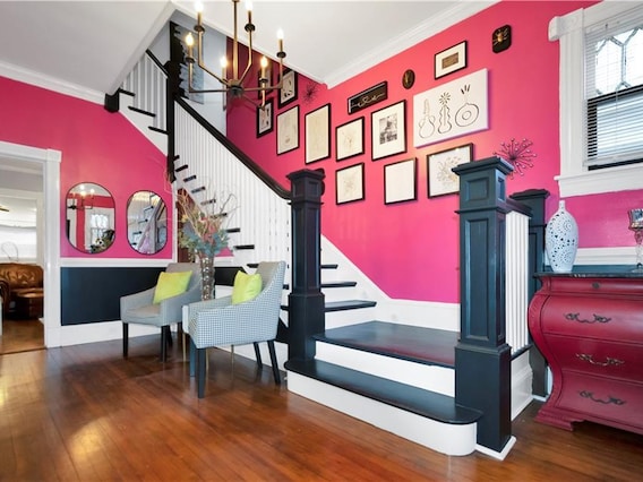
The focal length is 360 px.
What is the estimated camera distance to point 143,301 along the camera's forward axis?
12.7 ft

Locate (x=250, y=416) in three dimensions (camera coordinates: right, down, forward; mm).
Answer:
(-439, 1083, 2186)

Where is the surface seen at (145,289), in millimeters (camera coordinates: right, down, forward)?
(-2406, 655, 4784)

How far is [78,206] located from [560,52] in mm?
5031

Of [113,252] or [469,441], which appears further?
[113,252]

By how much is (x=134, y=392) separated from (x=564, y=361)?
9.33 ft

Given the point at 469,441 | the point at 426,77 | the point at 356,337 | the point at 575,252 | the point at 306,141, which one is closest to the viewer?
the point at 469,441

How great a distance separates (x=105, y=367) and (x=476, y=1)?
449cm

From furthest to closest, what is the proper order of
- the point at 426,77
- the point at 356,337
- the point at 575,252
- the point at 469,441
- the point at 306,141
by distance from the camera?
the point at 306,141 > the point at 426,77 > the point at 356,337 > the point at 575,252 > the point at 469,441

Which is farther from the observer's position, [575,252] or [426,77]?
[426,77]

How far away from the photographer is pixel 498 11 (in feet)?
9.49

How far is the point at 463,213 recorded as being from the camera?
1.95m

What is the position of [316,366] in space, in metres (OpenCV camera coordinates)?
(-0.04, 0.91, 2.61)

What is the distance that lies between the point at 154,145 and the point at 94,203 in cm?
116

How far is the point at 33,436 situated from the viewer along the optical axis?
6.25 ft

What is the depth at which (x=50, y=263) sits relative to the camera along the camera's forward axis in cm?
402

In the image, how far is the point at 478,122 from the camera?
2.97 m

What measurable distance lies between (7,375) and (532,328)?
407 centimetres

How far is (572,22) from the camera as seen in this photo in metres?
2.53

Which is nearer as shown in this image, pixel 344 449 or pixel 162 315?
pixel 344 449

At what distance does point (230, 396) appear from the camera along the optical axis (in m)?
2.51

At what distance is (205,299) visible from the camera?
3.55 metres

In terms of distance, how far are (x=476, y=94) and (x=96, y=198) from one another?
4.40m
